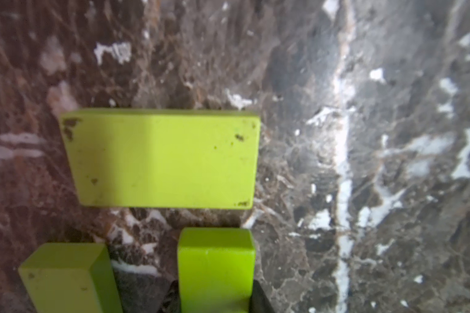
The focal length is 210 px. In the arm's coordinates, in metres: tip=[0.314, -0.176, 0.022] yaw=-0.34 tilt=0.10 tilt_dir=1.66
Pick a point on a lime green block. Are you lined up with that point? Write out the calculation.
Lime green block: pixel (214, 282)
Where the gripper would land: (216, 290)
Error right in the picture ≈ 0.000 m
Error up in the picture ≈ 0.018 m
Picture right, in the arm's axes = (cos(yaw), sin(yaw)) = (cos(-0.34), sin(-0.34)) = (0.943, -0.333)
Picture up, in the arm's axes = (-sin(yaw), cos(yaw)) = (0.333, 0.943)
Move = error right × picture right + error up × picture up = 0.000 × (0.943, -0.333) + 0.018 × (0.333, 0.943) = (0.006, 0.017) m
Target = tip + move = (0.314, -0.176) + (0.006, 0.017) = (0.320, -0.159) m
Distance to move = √(0.006² + 0.017²) = 0.018 m
Lined up (within 0.02 m)? 0.018 < 0.02, so yes
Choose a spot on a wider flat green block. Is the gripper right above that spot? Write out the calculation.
Wider flat green block: pixel (160, 157)
Where the gripper would land: (216, 290)
Error right in the picture ≈ -0.017 m
Error up in the picture ≈ 0.063 m
Picture right, in the arm's axes = (cos(yaw), sin(yaw)) = (cos(-0.34), sin(-0.34)) = (0.943, -0.333)
Picture up, in the arm's axes = (-sin(yaw), cos(yaw)) = (0.333, 0.943)
Move = error right × picture right + error up × picture up = -0.017 × (0.943, -0.333) + 0.063 × (0.333, 0.943) = (0.005, 0.065) m
Target = tip + move = (0.314, -0.176) + (0.005, 0.065) = (0.319, -0.111) m
Distance to move = √(0.005² + 0.065²) = 0.065 m
Lined up (within 0.02 m)? 0.065 ≥ 0.02, so no
